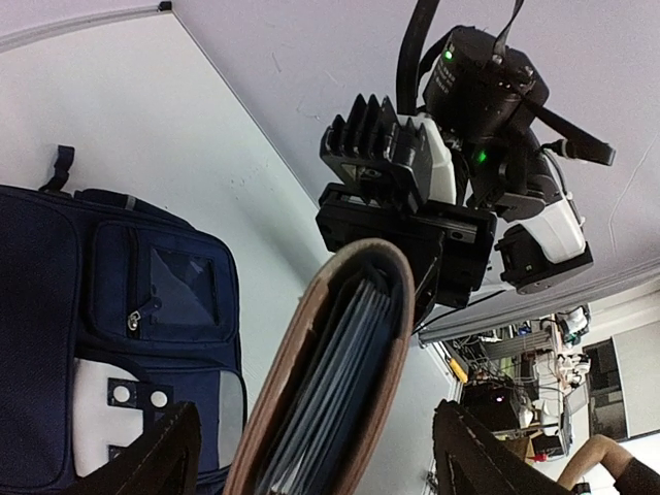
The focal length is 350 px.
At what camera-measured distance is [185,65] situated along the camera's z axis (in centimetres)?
61.0

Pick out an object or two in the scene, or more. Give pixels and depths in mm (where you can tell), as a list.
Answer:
- binder (331, 371)
- bag (93, 299): 257 mm

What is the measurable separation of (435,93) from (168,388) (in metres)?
0.299

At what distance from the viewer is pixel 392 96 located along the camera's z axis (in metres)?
0.602

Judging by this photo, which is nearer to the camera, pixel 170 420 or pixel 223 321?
pixel 170 420

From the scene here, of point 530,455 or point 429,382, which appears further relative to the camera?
point 530,455

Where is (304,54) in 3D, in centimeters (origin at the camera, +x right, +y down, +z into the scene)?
(-3.2, -36.3, 61.7)

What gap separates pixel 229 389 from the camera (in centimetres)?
34.1

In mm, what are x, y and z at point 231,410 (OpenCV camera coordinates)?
(-95, 181, 336)

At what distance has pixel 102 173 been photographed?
429 mm

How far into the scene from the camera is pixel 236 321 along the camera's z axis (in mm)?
390

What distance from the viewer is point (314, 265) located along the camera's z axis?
69.9 centimetres

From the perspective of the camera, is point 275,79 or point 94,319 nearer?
point 94,319

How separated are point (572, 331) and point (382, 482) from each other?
5.603 feet

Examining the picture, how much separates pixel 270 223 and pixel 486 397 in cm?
270.1

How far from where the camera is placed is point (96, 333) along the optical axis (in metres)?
0.252

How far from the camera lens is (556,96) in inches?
18.47

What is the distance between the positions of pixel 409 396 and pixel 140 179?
0.736 m
